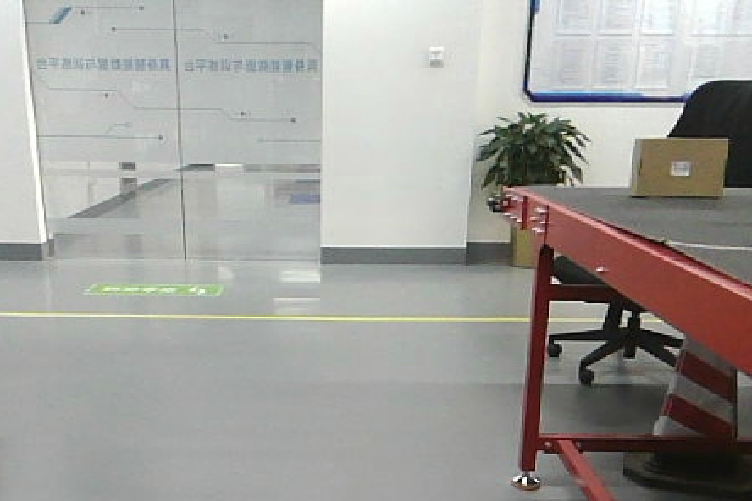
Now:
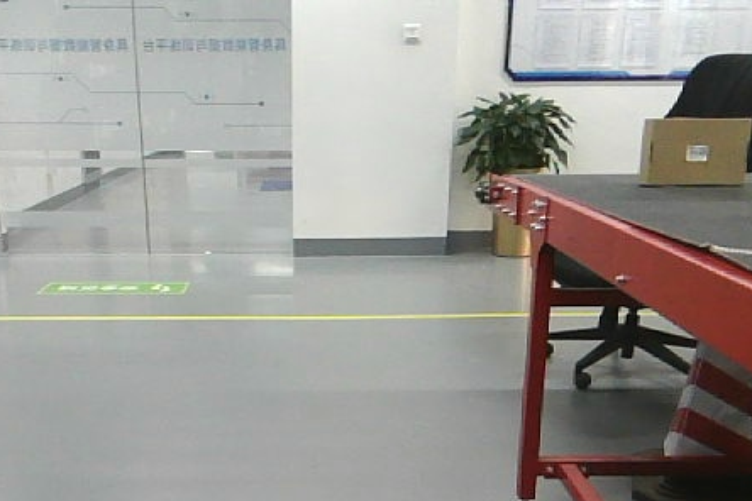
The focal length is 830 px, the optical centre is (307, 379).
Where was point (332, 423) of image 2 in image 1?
[356, 409]
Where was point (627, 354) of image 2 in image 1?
[629, 354]
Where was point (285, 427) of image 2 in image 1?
[313, 411]
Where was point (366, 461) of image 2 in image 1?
[386, 440]
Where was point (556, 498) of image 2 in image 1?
[554, 471]
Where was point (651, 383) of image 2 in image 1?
[650, 380]
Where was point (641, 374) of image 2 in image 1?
[641, 372]
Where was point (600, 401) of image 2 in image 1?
[602, 395]
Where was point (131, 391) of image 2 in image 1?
[173, 379]
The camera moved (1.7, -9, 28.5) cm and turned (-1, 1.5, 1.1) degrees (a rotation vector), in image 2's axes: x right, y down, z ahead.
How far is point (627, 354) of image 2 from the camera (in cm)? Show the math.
In image 1: (629, 354)
Lens distortion: small
Corrected for the turn = (629, 354) rotated by (1, -1.5, -1.1) degrees = (604, 334)
Shift in x = 604 - 627 = -23 px
Pixels from centre = 604 - 307 = 297 px
Depth = (focal length * move right - pixels from centre * move ahead) / shift = (830 * 1.7 - 297 * 28.5) / (-23) = (1411 - 8464.5) / (-23) = -7053.5 / (-23) = 306.7 cm
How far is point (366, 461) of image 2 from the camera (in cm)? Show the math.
In image 1: (386, 440)
Lens distortion: small
Corrected for the turn = (386, 440) rotated by (1, -1.5, -1.1) degrees = (365, 424)
Shift in y = 424 - 461 = -37 px
Pixels from centre = 424 - 379 = 45 px
Depth = (focal length * move down - pixels from centre * move ahead) / shift = (830 * (-9) - 45 * 28.5) / (-37) = (-7470 - 1282.5) / (-37) = -8752.5 / (-37) = 236.6 cm
